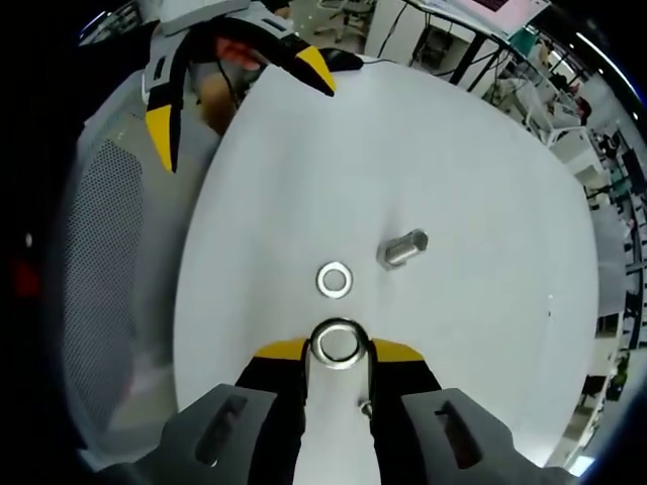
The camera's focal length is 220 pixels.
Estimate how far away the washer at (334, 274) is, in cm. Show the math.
Actual span ≈ 3.6 cm
Endpoints: (334, 262), (334, 298)
Apparent span = 298 - 262 = 36 px
Depth = focal length · actual span / apparent span = 220 · 3.6 / 36 = 22.0 cm
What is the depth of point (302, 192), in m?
0.226
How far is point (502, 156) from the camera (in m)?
0.284
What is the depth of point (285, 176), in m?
0.228
